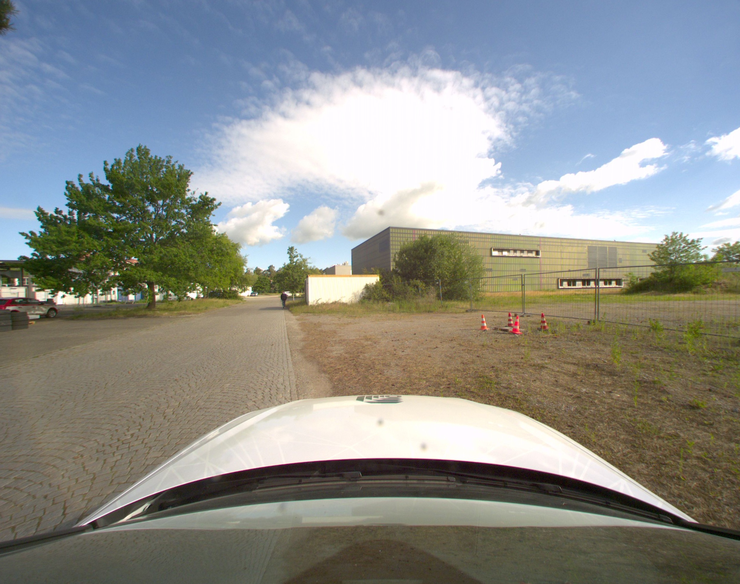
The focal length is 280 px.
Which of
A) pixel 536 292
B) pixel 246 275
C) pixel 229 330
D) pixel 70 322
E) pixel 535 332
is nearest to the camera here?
pixel 535 332

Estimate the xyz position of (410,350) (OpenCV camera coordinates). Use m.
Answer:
(0.88, 1.45, 6.79)

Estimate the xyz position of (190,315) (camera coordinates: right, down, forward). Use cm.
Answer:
(-1316, 178, 1976)

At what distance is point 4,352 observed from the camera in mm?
7439

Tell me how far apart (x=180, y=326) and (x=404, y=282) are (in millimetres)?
17500

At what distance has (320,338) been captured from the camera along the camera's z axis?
8.82 metres

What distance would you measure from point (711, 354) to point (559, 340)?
2.56 m

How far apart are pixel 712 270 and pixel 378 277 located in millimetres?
45437

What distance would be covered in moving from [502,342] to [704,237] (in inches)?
1844

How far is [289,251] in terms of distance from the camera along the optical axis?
76.0m

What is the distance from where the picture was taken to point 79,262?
17.2m

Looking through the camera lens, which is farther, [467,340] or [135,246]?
[135,246]

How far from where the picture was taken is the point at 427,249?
26.1 metres

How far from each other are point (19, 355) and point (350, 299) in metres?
17.9

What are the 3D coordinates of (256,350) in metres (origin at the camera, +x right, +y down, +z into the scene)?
(-3.11, 1.55, 7.24)

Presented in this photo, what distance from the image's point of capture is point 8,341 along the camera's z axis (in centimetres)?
926

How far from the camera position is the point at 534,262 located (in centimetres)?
4874

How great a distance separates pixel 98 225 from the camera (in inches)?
644

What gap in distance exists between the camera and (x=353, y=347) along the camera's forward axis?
7.27 m

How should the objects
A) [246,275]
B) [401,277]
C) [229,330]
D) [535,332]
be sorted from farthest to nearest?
1. [246,275]
2. [401,277]
3. [229,330]
4. [535,332]

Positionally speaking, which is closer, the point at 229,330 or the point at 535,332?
the point at 535,332

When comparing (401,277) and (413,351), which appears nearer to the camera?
(413,351)

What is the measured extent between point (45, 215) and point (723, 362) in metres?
30.4
